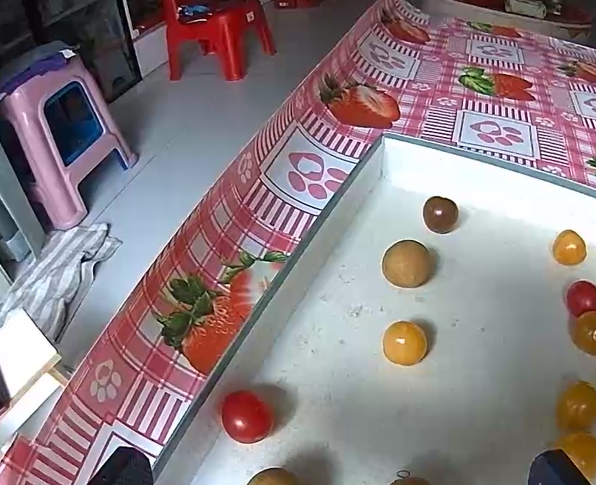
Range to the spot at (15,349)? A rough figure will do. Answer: 0.71 m
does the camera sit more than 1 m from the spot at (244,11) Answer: yes
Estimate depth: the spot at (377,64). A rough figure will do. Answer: 0.47 m
